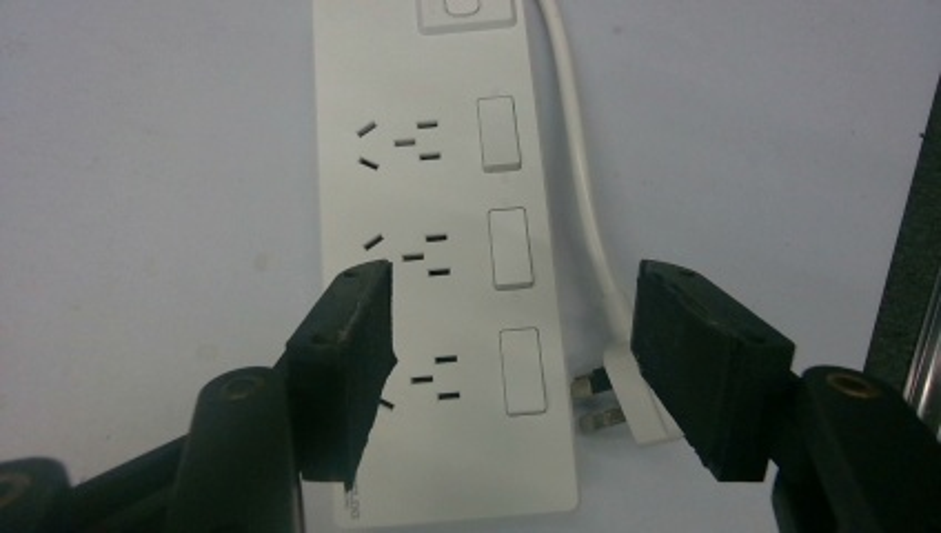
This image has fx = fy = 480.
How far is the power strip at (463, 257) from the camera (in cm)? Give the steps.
Actual size ~ 8.3 cm
Edges: (325, 264), (551, 253)
Size in the image = sqrt((551 - 325)**2 + (264 - 253)**2) = 226 px
Distance from the camera = focal length * actual size / size in the image = 480 * 8.3 / 226 = 17.6 cm
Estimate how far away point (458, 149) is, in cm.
18.2
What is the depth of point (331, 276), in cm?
17.7
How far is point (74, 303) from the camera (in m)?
0.20
